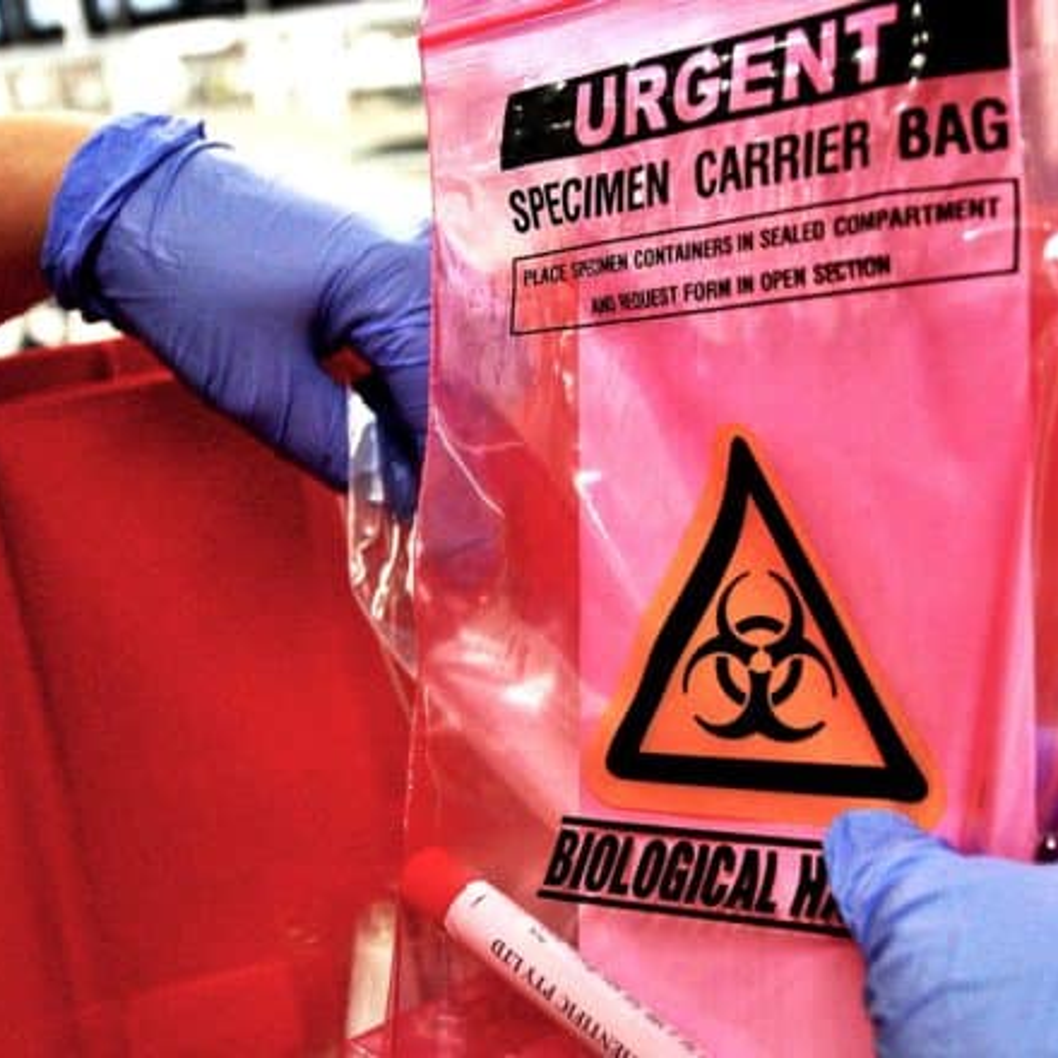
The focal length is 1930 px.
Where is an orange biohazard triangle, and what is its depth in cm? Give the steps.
Pixel: (751, 681)
Endpoints: (722, 446), (794, 821)
Apparent size = √((794 - 722)² + (821 - 446)²) = 382 px
Actual size ≈ 7.5 cm
Depth = focal length · actual size / apparent size = 1930 · 7.5 / 382 = 37.9 cm
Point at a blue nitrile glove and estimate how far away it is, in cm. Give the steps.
Pixel: (248, 289)
Endpoints: (70, 164), (426, 409)
Apparent size = √((426 - 70)² + (409 - 164)²) = 432 px
Actual size ≈ 12.6 cm
Depth = focal length · actual size / apparent size = 1930 · 12.6 / 432 = 56.3 cm
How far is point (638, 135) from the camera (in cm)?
38.5
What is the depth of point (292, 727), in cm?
62.6
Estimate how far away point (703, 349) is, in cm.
38.3
